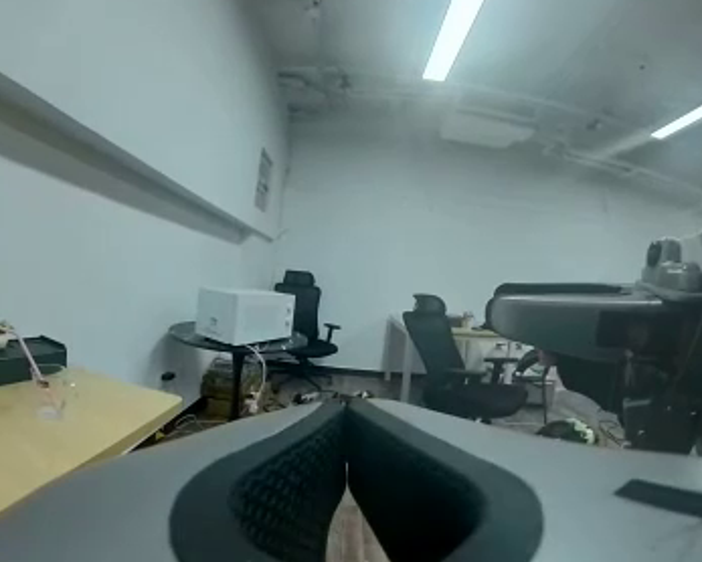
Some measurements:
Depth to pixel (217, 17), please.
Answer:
Around 125.9 centimeters.
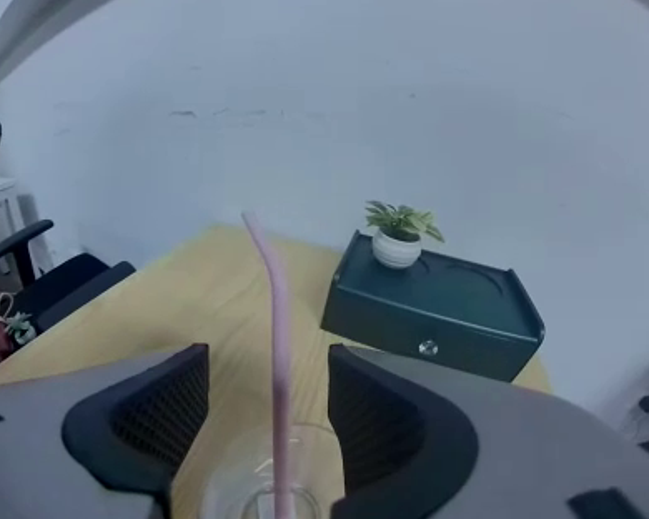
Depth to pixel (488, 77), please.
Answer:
Around 30.6 centimeters.
